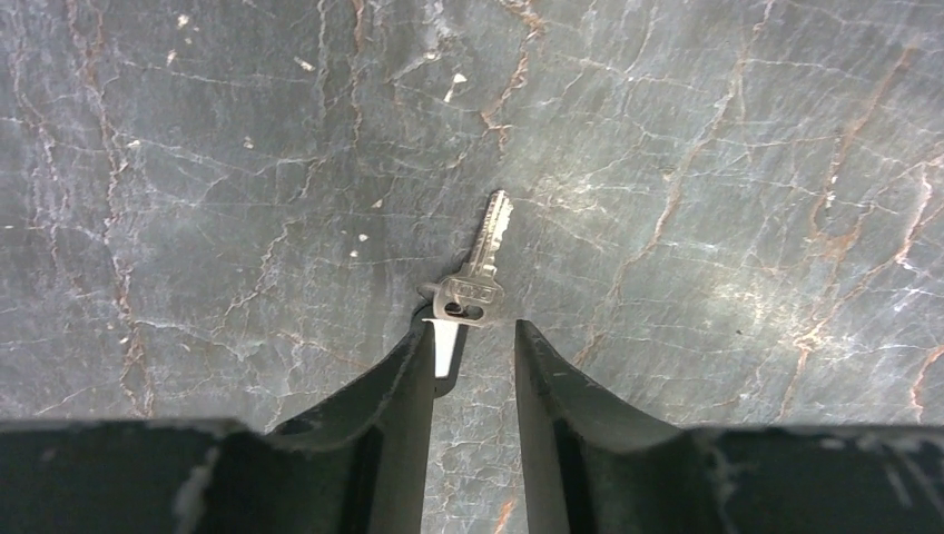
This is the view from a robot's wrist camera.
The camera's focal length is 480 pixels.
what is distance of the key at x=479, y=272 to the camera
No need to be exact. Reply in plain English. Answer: The key at x=479, y=272 sits about 0.17 m away.
